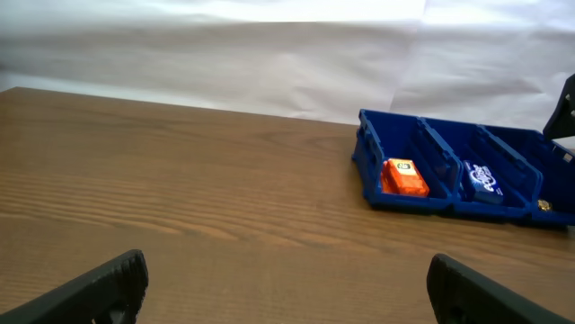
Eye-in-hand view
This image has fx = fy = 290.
Operator: Which way is the orange candy from the fingertips, left or right, and how far? Use inches.
Robot: Right 5.5 inches
Operator: Please estimate how far the orange candy lies ahead of the gripper tips along its pointing axis. Use inches.
Robot: 10.4 inches
